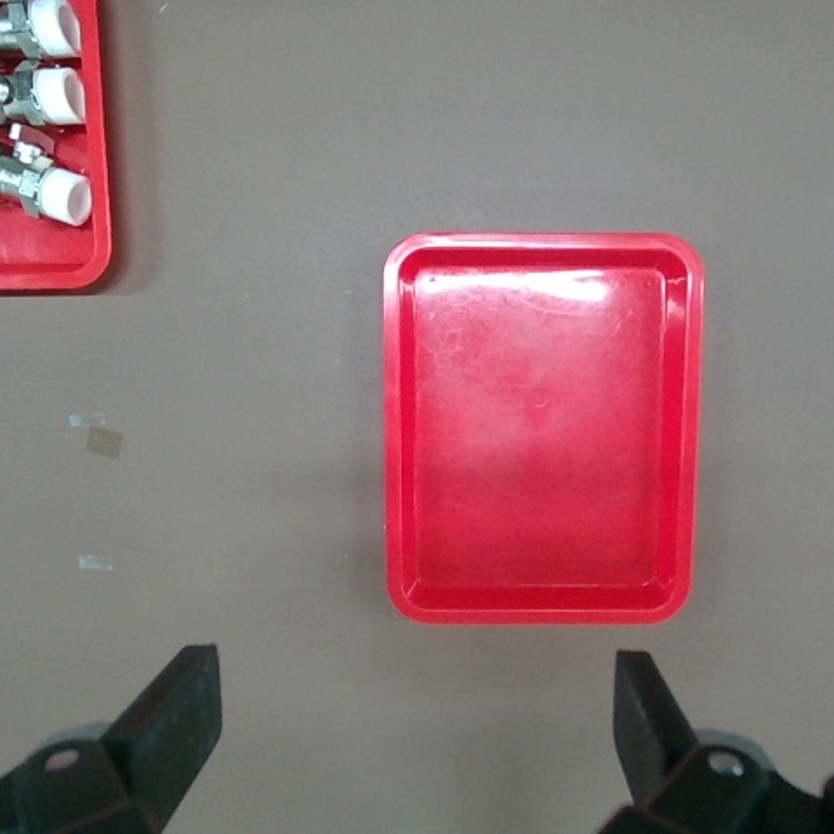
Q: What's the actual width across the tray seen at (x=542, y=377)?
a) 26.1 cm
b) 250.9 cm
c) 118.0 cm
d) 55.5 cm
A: a) 26.1 cm
